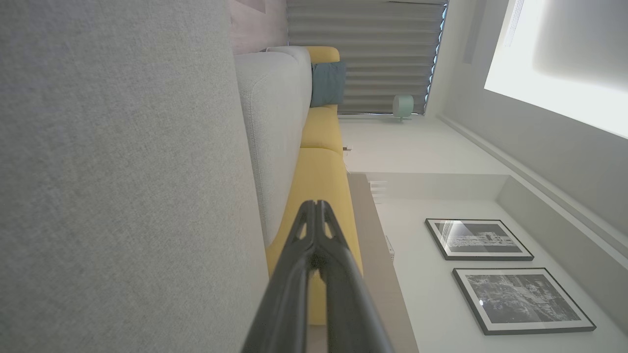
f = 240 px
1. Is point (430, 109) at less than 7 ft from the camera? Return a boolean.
False
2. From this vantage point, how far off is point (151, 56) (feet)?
0.6 ft.
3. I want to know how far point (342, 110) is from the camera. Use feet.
12.2 ft.
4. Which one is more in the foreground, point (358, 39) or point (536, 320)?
Point (536, 320).
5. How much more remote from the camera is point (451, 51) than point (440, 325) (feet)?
6.6 ft.
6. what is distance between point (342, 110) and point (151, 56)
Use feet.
12.3 ft.
